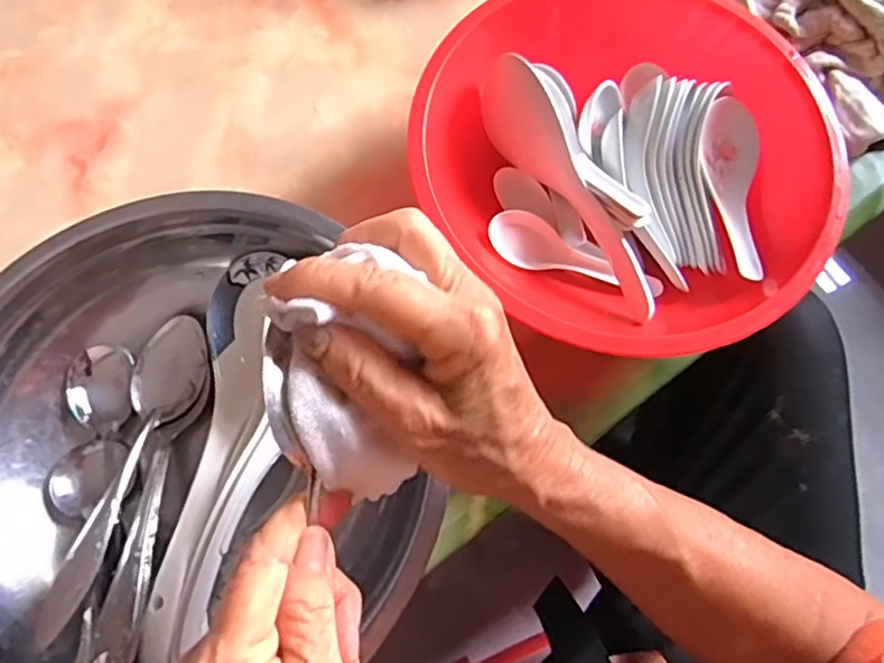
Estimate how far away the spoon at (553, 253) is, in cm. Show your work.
Edges: (491, 219), (619, 283)
Physical size across the view: about 8.9 cm
Apparent size = sqrt((619 - 491)^2 + (283 - 219)^2) = 143 px
Focal length: about 660 px
Distance from the camera = focal length * physical size / apparent size = 660 * 8.9 / 143 = 41.1 cm
